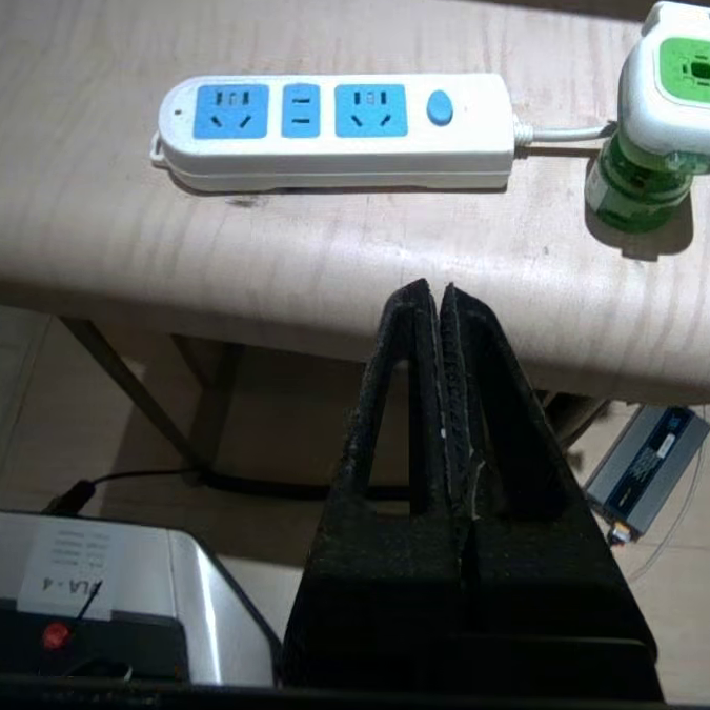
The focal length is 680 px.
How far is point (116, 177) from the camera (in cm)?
34.2
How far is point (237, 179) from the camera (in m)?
0.335
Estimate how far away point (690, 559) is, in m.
1.053
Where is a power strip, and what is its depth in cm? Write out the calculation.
Pixel: (346, 129)
Edges: (155, 134), (514, 130)
Size in the image = √((514 − 155)² + (134 − 130)²) = 359 px
Actual size ≈ 17.3 cm
Distance from the camera = focal length × actual size ÷ size in the image = 680 × 17.3 ÷ 359 = 32.8 cm
